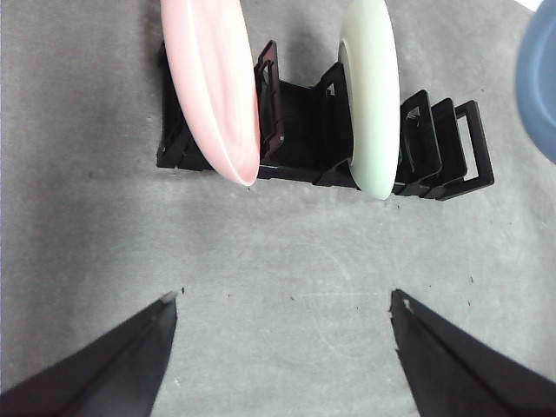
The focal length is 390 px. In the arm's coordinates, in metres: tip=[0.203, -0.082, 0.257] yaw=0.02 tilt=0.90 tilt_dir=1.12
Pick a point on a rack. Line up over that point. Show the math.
Rack: at (304, 130)
Spot straight below the gripper: (138, 353)
Error right in the picture ≈ 0.143 m
Error up in the picture ≈ 0.238 m
Picture right, in the arm's axes = (cos(yaw), sin(yaw)) = (cos(0.02), sin(0.02)) = (1.000, 0.020)
Picture up, in the arm's axes = (-sin(yaw), cos(yaw)) = (-0.020, 1.000)
Move = error right × picture right + error up × picture up = 0.143 × (1.000, 0.020) + 0.238 × (-0.020, 1.000) = (0.138, 0.241) m
Goal = tip + move = (0.203, -0.082) + (0.138, 0.241) = (0.341, 0.159) m
Distance to move = √(0.138² + 0.241²) = 0.278 m
Lined up already (within 0.02 m)? 0.278 ≥ 0.02, so no
